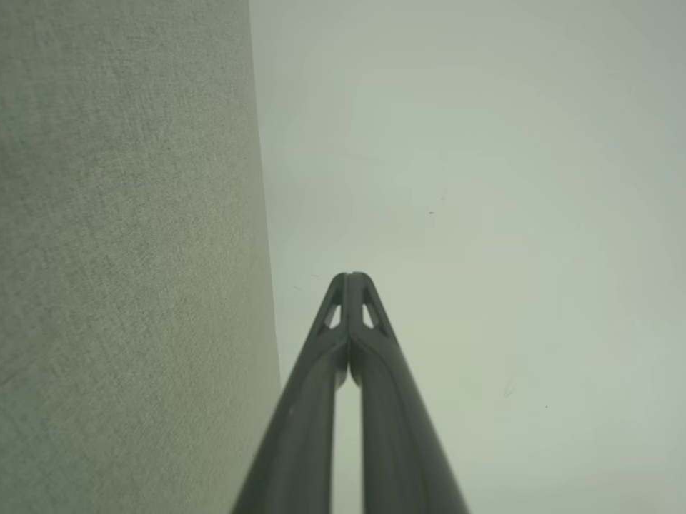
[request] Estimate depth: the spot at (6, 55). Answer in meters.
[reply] 0.083 meters
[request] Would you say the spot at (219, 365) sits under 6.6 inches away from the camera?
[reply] no
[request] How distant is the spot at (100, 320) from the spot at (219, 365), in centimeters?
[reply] 11.1 centimeters
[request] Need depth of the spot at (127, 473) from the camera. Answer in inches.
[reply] 6.0 inches
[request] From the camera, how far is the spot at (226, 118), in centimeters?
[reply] 18.8 centimeters
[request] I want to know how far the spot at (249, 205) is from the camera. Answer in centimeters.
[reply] 23.4 centimeters
